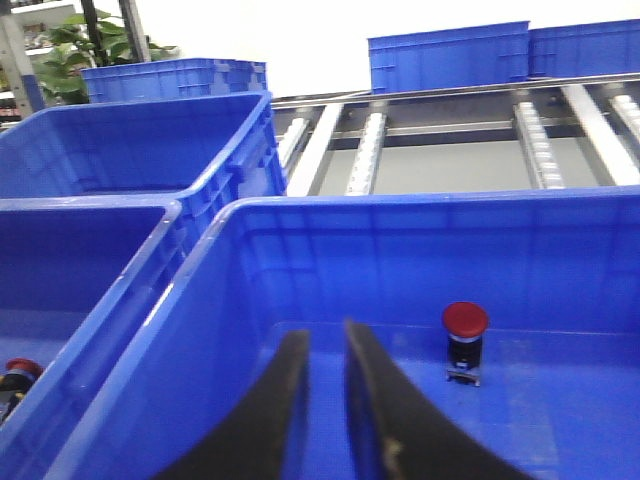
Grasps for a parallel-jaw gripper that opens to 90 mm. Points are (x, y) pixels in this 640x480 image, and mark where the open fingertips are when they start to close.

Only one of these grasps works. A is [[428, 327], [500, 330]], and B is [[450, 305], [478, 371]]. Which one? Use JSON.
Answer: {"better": "A", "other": "blocked"}

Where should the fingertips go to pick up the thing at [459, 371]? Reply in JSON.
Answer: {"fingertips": [[430, 336], [500, 342]]}

